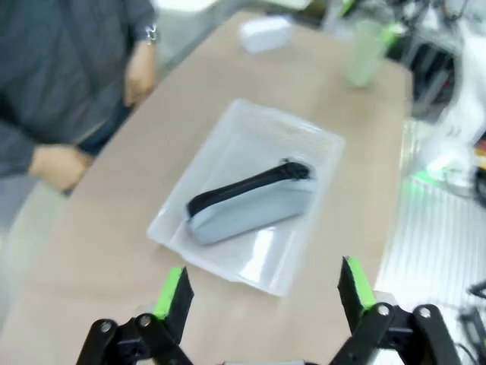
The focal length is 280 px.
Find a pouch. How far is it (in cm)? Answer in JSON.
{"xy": [277, 194], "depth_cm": 41.2}
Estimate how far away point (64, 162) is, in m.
0.472
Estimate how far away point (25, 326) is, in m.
0.344
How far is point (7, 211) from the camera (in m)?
1.233
